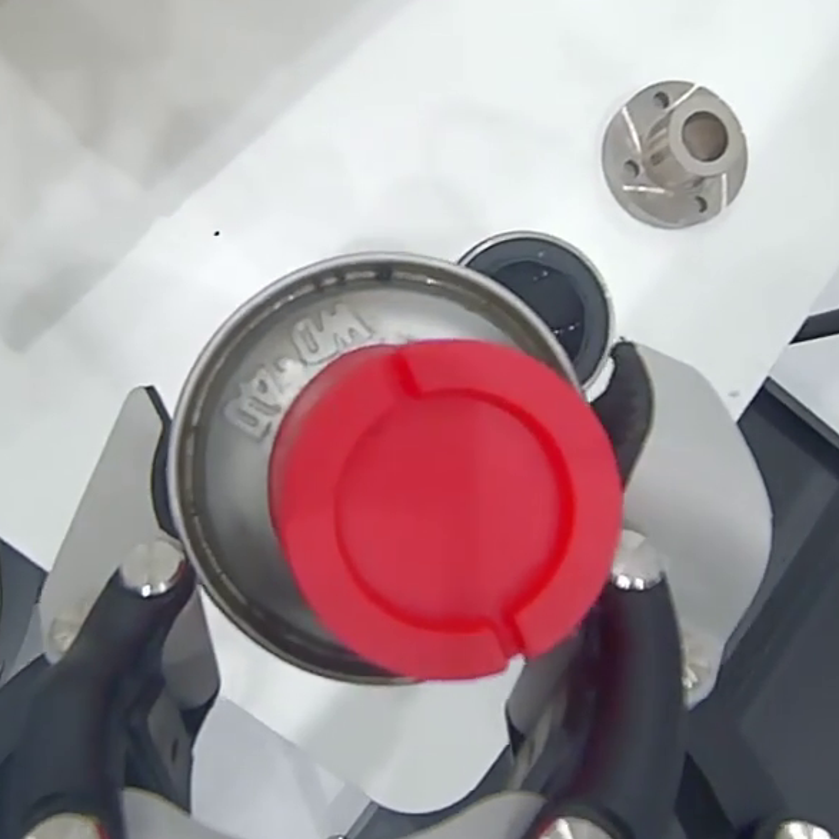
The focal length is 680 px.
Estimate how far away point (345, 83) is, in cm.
25.6
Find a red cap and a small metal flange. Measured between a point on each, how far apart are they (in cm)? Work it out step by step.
Red cap: pixel (443, 505), depth: about 7.2 cm
Small metal flange: pixel (673, 149), depth: about 24.1 cm
Difference in the image plane: about 15.1 cm
Depth difference = 24.1 - 7.2 = 16.9 cm
Straight-line distance = sqrt(difference in the image plane^2 + depth difference^2) = sqrt(15.1^2 + 16.9^2) = 22.7 cm
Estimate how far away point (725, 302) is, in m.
0.268
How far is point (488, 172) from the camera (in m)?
0.260
